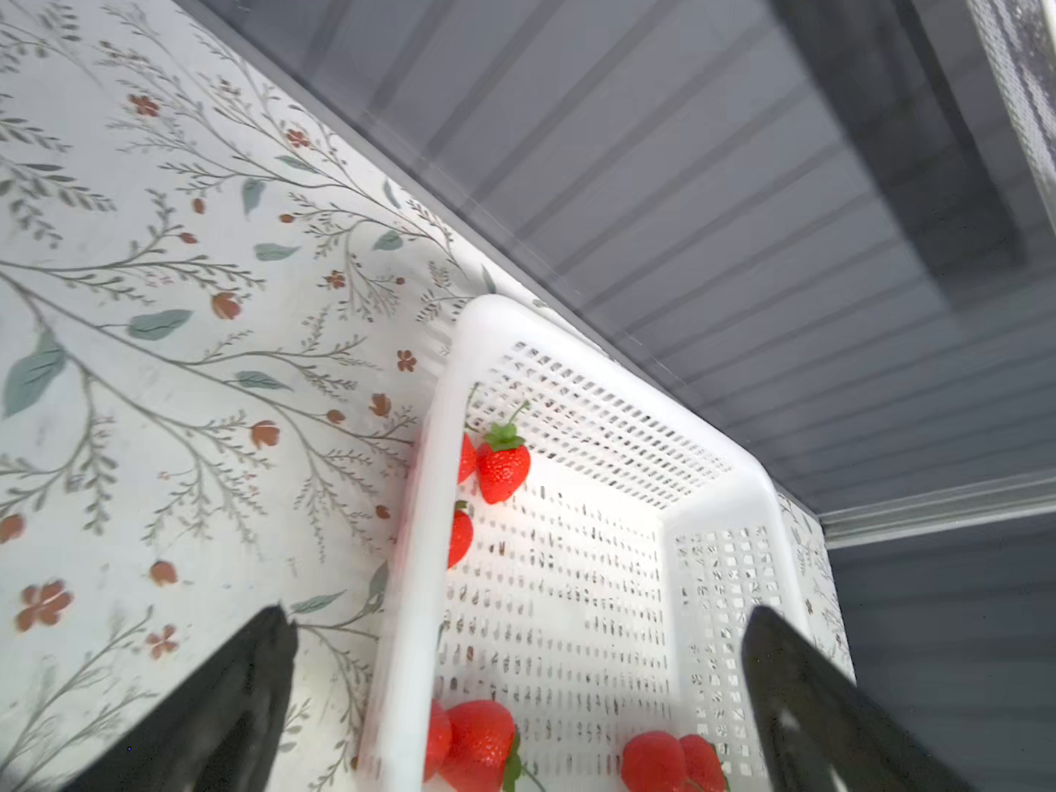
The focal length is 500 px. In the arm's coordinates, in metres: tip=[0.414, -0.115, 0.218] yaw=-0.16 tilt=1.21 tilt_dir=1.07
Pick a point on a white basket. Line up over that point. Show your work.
White basket: pixel (426, 521)
Spot straight below the gripper: (218, 682)
Error right in the image ~ 0.037 m
Error up in the image ~ 0.049 m
Image right, in the arm's axes = (cos(yaw), sin(yaw)) = (cos(-0.16), sin(-0.16)) = (0.987, -0.159)
Image up, in the arm's axes = (-sin(yaw), cos(yaw)) = (0.159, 0.987)
Move = error right * image right + error up * image up = 0.037 * (0.987, -0.159) + 0.049 * (0.159, 0.987) = (0.044, 0.042) m
New position = tip + move = (0.414, -0.115) + (0.044, 0.042) = (0.458, -0.073) m
Length of the move = sqrt(0.044**2 + 0.042**2) = 0.061 m
Already lined up (within 0.02 m)? 0.061 >= 0.02, so no
